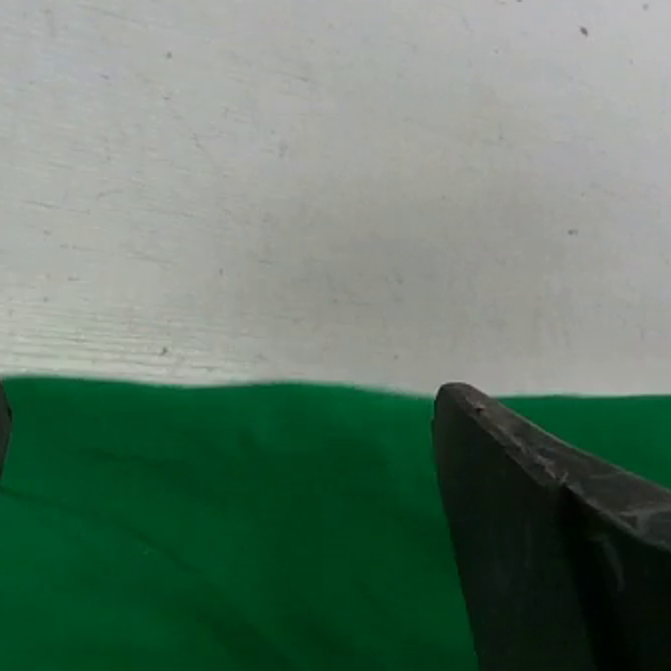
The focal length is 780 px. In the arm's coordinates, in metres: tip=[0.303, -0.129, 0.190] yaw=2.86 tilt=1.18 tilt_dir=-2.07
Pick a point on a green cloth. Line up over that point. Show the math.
Green cloth: pixel (216, 598)
Where the gripper would land: (21, 453)
Error right in the image ≈ 0.082 m
Error up in the image ≈ -0.056 m
Image right, in the arm's axes = (cos(yaw), sin(yaw)) = (cos(2.86), sin(2.86)) = (-0.961, 0.278)
Image up, in the arm's axes = (-sin(yaw), cos(yaw)) = (-0.278, -0.961)
Move = error right · image right + error up · image up = 0.082 · (-0.961, 0.278) + (-0.056) · (-0.278, -0.961) = (-0.063, 0.077) m
New position = tip + move = (0.303, -0.129) + (-0.063, 0.077) = (0.240, -0.052) m
Length of the move = √((-0.063)² + 0.077²) = 0.099 m
Lined up before the move (within 0.02 m)? 0.099 ≥ 0.02, so no
